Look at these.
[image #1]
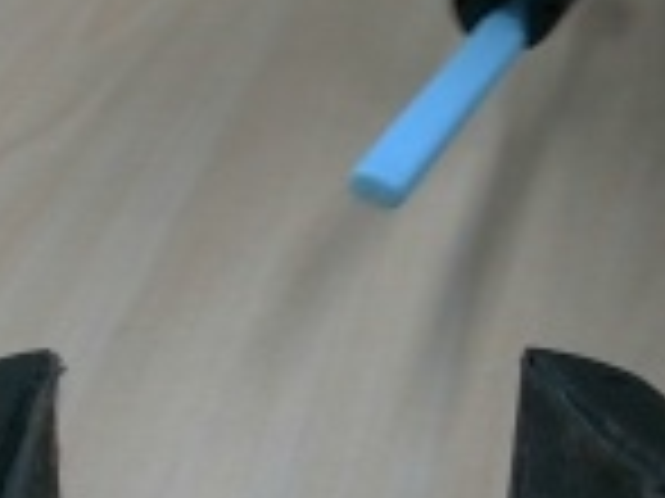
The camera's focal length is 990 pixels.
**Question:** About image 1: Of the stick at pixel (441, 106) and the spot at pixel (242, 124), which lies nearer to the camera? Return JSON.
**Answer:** {"estimate": "stick at pixel (441, 106)"}

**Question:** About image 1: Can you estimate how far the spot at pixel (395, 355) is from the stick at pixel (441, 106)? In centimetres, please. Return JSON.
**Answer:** {"estimate_cm": 5.9}

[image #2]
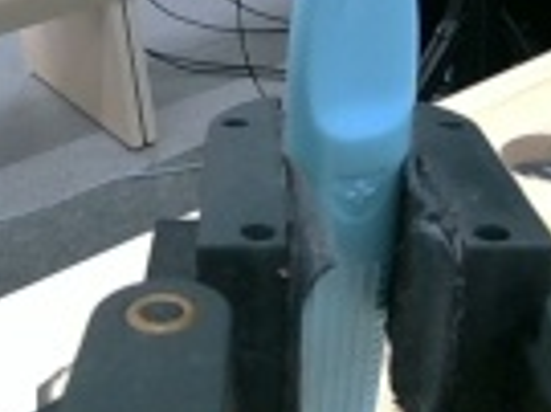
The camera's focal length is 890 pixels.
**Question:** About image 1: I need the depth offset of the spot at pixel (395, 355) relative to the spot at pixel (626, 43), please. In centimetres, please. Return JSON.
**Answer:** {"estimate_cm": -9.7}

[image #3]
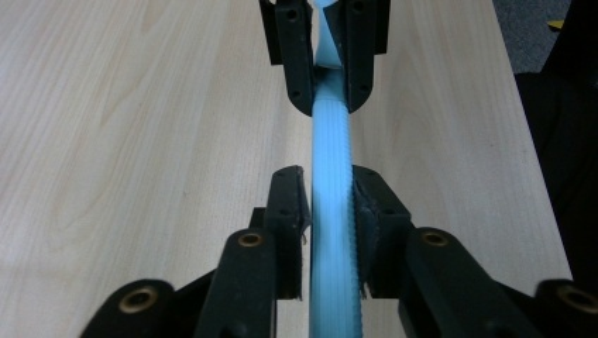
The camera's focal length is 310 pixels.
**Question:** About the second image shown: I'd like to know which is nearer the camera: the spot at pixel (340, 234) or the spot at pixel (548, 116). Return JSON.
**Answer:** {"estimate": "spot at pixel (340, 234)"}

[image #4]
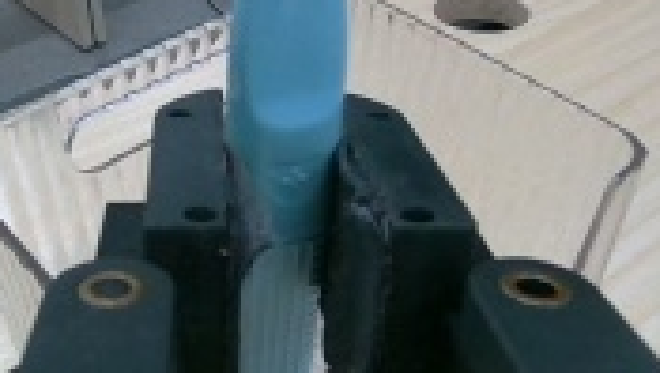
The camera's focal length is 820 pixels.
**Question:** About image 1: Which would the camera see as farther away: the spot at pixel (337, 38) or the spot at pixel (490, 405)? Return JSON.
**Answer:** {"estimate": "spot at pixel (337, 38)"}

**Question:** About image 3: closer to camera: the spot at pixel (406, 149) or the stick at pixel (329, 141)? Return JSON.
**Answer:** {"estimate": "stick at pixel (329, 141)"}

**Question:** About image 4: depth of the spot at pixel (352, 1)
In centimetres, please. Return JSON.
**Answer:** {"estimate_cm": 20.4}

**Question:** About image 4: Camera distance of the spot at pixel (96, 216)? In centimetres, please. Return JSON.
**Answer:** {"estimate_cm": 18.7}

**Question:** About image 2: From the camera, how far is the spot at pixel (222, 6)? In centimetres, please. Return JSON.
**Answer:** {"estimate_cm": 219.5}

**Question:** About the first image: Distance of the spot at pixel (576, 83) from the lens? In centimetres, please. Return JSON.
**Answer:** {"estimate_cm": 30.9}

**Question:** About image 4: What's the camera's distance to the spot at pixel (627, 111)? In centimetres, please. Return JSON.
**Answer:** {"estimate_cm": 36.8}

